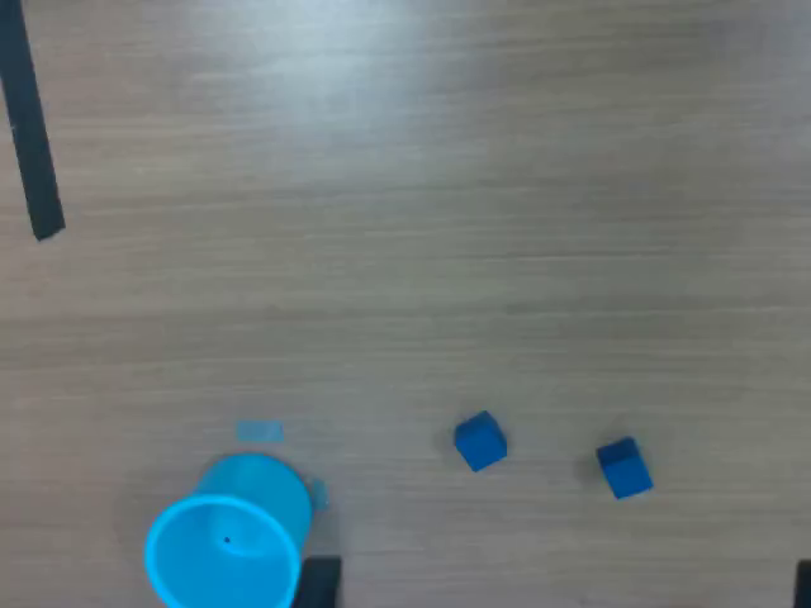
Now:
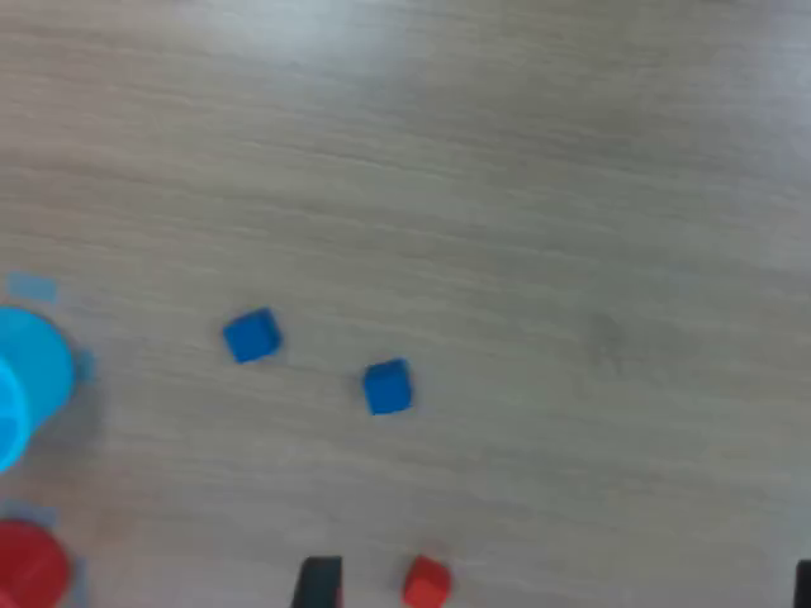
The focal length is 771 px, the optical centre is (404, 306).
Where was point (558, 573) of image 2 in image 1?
out of view
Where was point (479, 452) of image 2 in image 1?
[724, 515]
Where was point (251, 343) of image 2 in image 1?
[484, 451]
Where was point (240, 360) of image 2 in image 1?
[475, 469]
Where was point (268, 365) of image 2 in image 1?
[495, 464]
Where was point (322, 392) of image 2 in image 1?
[553, 481]
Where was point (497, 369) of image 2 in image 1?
[731, 429]
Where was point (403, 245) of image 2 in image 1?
[614, 326]
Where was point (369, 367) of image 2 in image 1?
[598, 450]
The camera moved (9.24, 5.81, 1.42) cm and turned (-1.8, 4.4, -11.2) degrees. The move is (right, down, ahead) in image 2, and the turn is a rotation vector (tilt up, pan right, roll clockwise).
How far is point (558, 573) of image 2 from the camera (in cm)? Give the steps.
Same point in image 1: out of view, so can't triangulate
Estimated depth ≈ 54.7 cm
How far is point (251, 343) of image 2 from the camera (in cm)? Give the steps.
Same point in image 1: (484, 451)
Lens distortion: small
Without the rotation = (484, 451) rotated by (1.8, -4.4, 11.2) degrees = (398, 433)
Disparity in x = 398 - 251 = 147 px
Pixels from centre = 398 - 404 = -6 px
Depth = (focal length × move right - pixels from centre × move ahead) / disparity = (771 × 9.24 - (-6) × 1.42) / 147 = (7124.04 - (-8.52)) / 147 = 7132.56 / 147 = 48.5 cm
